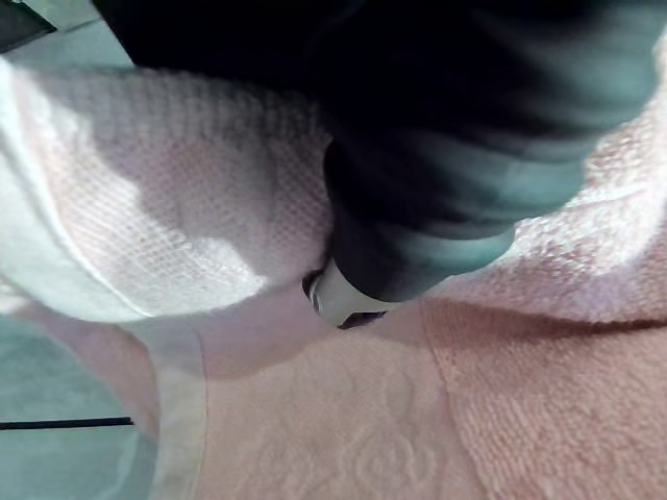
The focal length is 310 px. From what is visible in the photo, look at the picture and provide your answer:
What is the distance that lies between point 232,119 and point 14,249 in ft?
0.243

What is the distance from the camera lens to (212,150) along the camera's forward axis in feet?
0.303

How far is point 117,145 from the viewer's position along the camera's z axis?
0.289 ft

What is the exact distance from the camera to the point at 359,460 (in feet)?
0.485

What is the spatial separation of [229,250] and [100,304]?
47 millimetres

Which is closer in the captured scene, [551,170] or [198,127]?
[551,170]

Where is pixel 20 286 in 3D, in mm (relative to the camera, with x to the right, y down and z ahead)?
(-94, 8, 90)

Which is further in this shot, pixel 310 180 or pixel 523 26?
pixel 310 180

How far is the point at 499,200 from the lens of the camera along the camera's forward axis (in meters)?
0.068

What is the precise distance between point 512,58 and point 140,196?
0.096 meters

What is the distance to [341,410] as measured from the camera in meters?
0.163

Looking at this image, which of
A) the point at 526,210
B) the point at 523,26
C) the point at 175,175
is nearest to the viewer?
the point at 523,26

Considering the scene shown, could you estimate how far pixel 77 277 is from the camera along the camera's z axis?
0.311 feet

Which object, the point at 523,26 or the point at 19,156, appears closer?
the point at 523,26

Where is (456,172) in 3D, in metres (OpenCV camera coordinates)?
(0.025, -0.018, 0.067)

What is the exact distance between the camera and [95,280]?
0.311ft

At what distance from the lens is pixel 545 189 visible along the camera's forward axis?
0.224 ft

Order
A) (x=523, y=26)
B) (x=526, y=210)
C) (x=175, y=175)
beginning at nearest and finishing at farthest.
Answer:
(x=523, y=26) → (x=526, y=210) → (x=175, y=175)

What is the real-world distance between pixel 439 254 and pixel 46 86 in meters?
0.111

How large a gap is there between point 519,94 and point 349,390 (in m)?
0.151

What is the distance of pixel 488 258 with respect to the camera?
3.17 inches

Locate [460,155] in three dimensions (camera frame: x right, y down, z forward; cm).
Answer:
(2.5, -2.2, 6.5)
